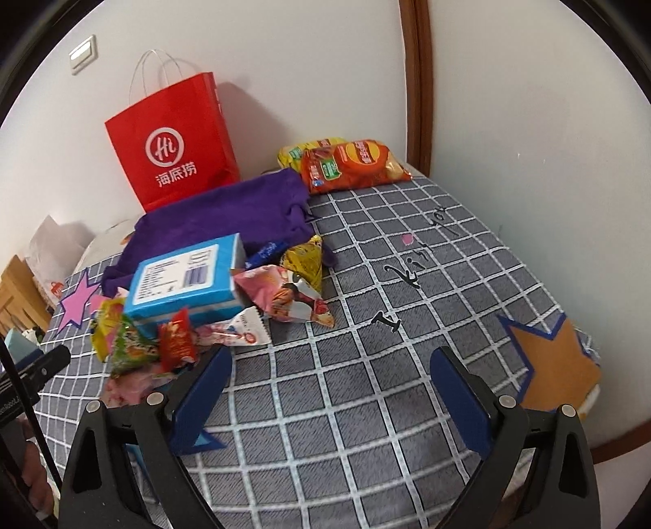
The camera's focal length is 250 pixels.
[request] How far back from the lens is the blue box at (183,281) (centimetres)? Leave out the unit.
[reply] 23.3
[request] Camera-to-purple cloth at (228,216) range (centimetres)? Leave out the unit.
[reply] 41.1
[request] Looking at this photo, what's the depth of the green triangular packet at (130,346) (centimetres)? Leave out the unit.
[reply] 19.5
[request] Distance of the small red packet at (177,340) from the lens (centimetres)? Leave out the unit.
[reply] 20.7
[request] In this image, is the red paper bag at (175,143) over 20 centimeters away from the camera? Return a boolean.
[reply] true
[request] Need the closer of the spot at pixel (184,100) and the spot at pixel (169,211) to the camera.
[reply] spot at pixel (184,100)
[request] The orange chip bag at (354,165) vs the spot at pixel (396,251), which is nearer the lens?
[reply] spot at pixel (396,251)
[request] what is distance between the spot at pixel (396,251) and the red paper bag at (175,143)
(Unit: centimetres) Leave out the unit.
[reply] 43.7
